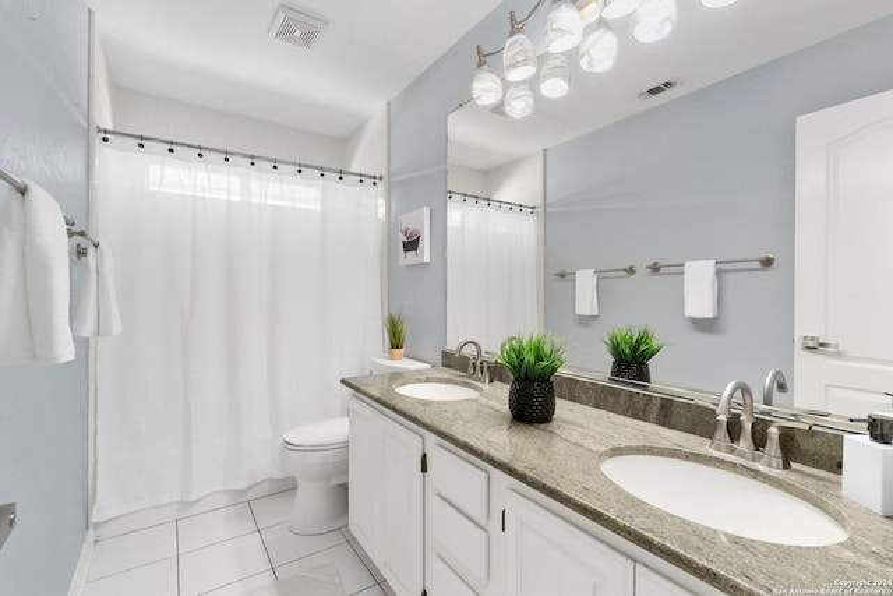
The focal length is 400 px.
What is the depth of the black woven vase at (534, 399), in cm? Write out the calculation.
Endpoints: (507, 401), (556, 401)
Actual span ≈ 14.6 cm
Span in the image = 556 − 507 = 49 px
Depth = focal length × actual span / span in the image = 400 × 14.6 / 49 = 119.2 cm
